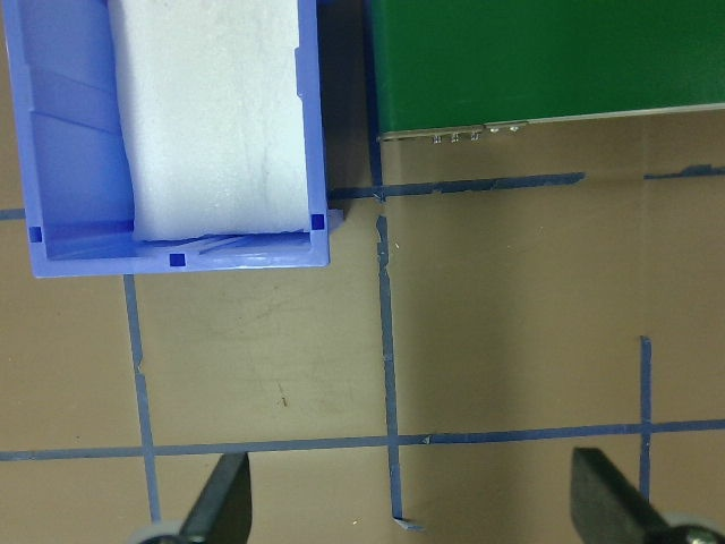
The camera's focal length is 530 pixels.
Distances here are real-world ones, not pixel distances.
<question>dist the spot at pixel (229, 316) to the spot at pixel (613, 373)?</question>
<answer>365 mm</answer>
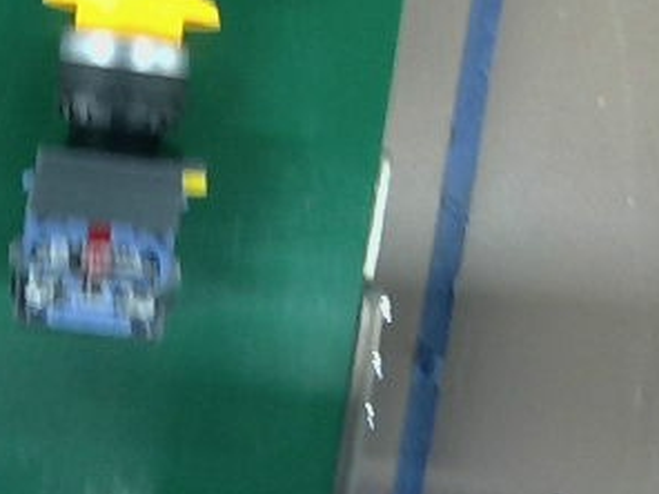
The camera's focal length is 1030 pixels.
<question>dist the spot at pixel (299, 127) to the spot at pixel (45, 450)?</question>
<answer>99 mm</answer>
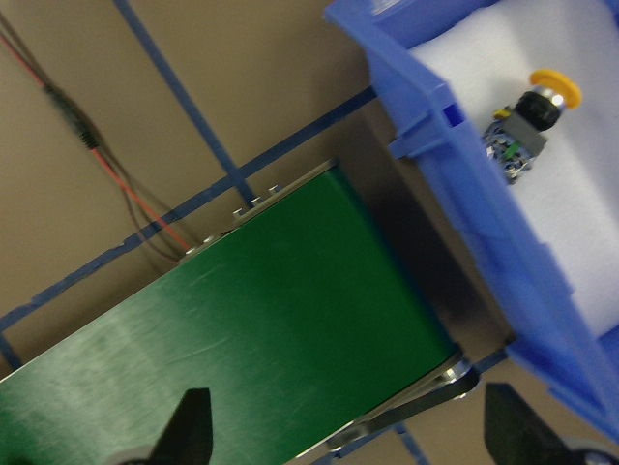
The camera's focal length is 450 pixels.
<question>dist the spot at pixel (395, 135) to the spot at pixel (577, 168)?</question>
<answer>138 mm</answer>
